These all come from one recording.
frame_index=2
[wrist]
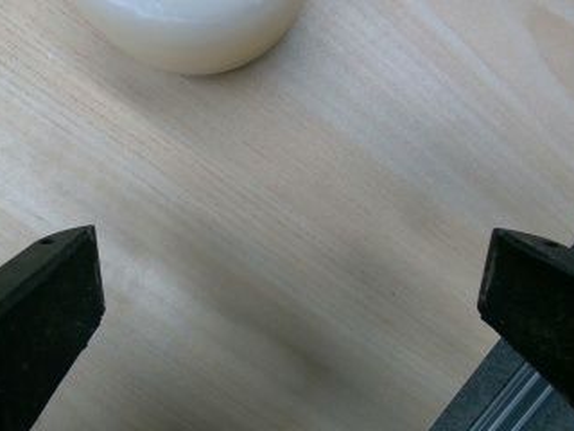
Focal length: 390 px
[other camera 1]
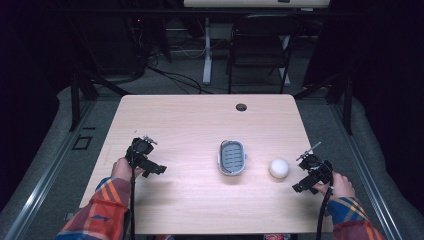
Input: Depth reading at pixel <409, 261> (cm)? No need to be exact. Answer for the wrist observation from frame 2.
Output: The estimated depth of pixel <409, 261> from the camera is 13 centimeters.
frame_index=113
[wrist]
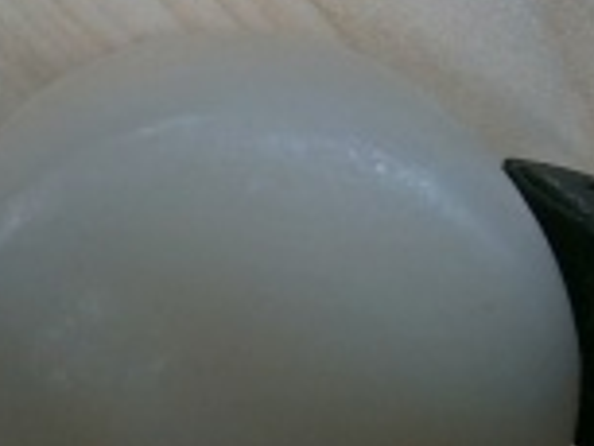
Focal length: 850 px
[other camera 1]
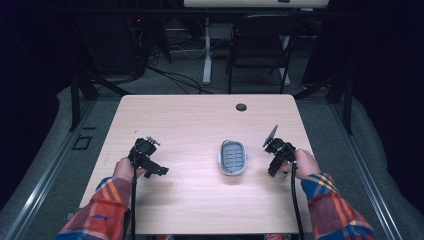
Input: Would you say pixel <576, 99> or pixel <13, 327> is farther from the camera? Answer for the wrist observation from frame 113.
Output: Of pixel <576, 99> and pixel <13, 327>, the more distant from the viewpoint is pixel <576, 99>.
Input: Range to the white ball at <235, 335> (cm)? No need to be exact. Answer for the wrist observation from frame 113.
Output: Along the camera's viewing axis, the white ball at <235, 335> is 7 centimeters out.
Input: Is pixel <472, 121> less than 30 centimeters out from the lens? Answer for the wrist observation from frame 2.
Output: yes
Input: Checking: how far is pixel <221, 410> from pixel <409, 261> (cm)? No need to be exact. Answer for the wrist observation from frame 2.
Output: The vector from pixel <221, 410> to pixel <409, 261> has a length of 8 centimeters.
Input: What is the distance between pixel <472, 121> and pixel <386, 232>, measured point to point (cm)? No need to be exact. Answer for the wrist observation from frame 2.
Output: A straight line from pixel <472, 121> to pixel <386, 232> would be 4 centimeters long.
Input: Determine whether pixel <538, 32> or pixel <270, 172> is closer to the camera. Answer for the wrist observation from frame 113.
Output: Between pixel <538, 32> and pixel <270, 172>, the one more in the foreground is pixel <270, 172>.
